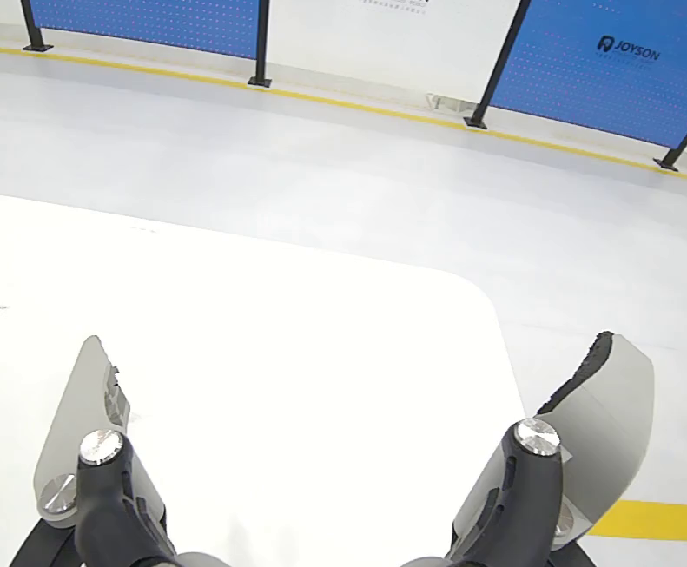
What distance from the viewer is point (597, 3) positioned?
2431mm

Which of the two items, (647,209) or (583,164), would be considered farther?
(583,164)

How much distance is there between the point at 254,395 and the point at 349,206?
156.5 cm

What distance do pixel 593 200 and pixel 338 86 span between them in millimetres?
1678

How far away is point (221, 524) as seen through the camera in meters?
0.232

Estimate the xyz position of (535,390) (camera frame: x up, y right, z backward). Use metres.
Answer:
(-0.335, 0.571, -1.271)

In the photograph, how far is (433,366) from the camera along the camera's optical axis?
1.149 ft

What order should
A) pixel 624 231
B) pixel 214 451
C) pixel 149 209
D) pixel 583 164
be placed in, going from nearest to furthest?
pixel 214 451
pixel 149 209
pixel 624 231
pixel 583 164

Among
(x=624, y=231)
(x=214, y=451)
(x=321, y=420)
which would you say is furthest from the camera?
(x=624, y=231)

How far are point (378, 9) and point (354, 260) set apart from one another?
2.510 m

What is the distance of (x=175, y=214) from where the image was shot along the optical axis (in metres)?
1.562

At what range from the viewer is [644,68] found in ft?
8.667

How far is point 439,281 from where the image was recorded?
0.435 m

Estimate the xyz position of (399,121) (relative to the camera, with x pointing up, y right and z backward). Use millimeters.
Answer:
(970, 293, -2614)

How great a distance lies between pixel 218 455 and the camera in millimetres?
263

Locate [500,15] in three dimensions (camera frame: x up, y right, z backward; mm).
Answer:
(1525, 872, -2450)

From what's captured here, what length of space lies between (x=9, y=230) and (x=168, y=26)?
2642 mm

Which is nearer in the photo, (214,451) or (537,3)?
(214,451)

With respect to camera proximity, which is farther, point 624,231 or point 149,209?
point 624,231

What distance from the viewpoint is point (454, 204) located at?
1.994m

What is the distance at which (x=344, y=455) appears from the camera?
279mm

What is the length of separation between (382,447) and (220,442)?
0.112 metres

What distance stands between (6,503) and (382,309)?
302 mm
